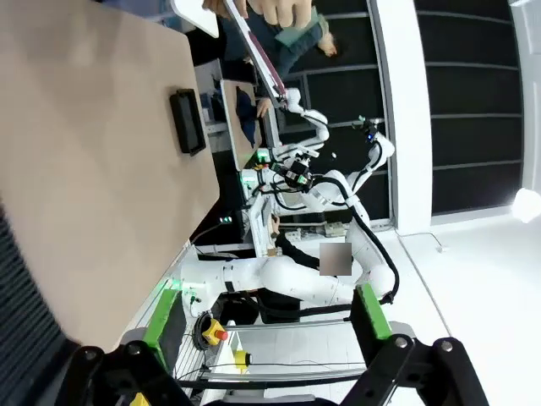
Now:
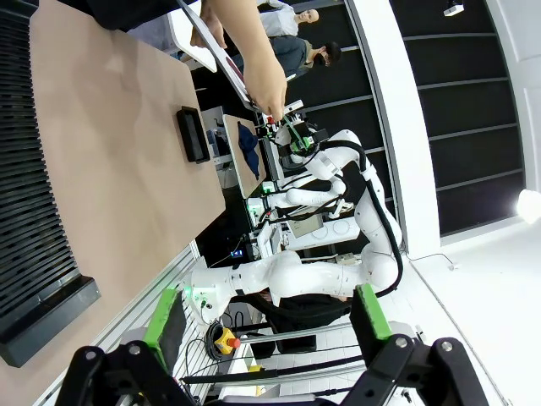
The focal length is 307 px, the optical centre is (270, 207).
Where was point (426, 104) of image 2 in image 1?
[432, 81]
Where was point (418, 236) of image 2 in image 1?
[409, 212]
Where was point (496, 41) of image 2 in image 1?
[511, 29]
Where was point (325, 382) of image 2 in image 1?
[305, 355]
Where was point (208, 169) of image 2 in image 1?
[203, 158]
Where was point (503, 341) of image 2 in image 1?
[483, 333]
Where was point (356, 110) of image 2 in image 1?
[360, 78]
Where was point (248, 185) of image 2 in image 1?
[243, 155]
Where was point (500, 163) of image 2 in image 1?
[500, 151]
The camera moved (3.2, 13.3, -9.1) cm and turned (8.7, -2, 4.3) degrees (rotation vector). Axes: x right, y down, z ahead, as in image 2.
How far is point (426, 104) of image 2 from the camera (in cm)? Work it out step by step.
Same point in image 1: (432, 81)
Lens distortion: too large to triangulate
Depth ≈ 423.5 cm
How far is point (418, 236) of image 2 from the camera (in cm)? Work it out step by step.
Same point in image 1: (409, 212)
Lens distortion: too large to triangulate
Depth ≈ 462.6 cm
